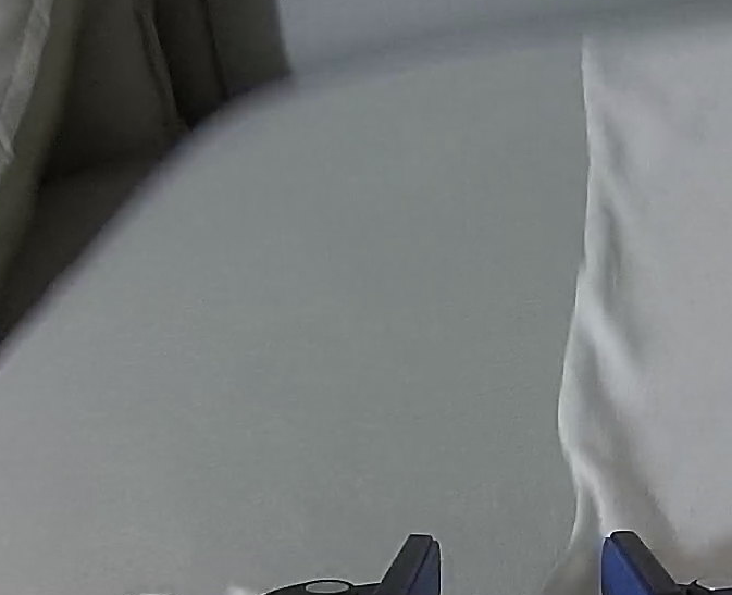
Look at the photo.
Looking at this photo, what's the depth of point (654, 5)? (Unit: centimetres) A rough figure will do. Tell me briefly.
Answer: Point (654, 5) is at a depth of 46 centimetres.
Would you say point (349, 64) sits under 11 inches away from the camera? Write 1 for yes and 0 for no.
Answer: 0
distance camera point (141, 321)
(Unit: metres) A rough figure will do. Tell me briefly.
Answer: The depth of point (141, 321) is 0.40 metres.
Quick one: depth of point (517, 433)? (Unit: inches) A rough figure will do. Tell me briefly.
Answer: Looking through the camera, point (517, 433) is about 9 inches away.
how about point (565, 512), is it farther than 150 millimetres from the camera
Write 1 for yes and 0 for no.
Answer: 1
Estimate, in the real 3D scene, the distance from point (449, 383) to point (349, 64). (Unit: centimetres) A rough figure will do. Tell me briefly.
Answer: In the real scene, point (449, 383) and point (349, 64) are separated by 37 centimetres, point to point.
